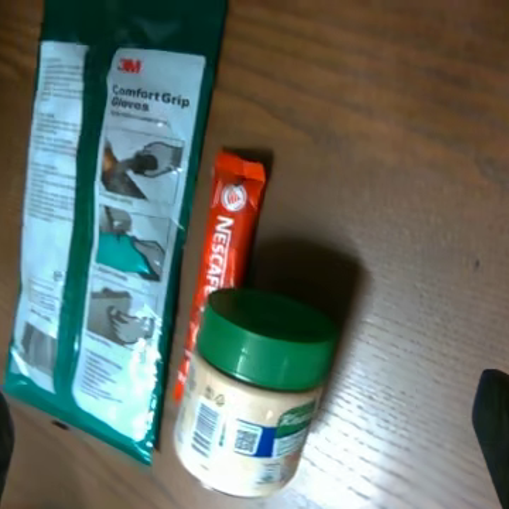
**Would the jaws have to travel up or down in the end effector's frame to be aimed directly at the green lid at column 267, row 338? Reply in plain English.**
In the tool frame, the vertical direction toward the green lid at column 267, row 338 is down.

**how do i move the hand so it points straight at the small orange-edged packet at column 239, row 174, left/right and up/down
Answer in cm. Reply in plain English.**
The end effector points straight at the small orange-edged packet at column 239, row 174 after shifting 0.4 cm right and 0.5 cm up.

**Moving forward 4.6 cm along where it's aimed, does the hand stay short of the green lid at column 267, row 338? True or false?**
true

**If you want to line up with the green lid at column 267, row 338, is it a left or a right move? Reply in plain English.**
From the hand's current position, the green lid at column 267, row 338 is to the right.

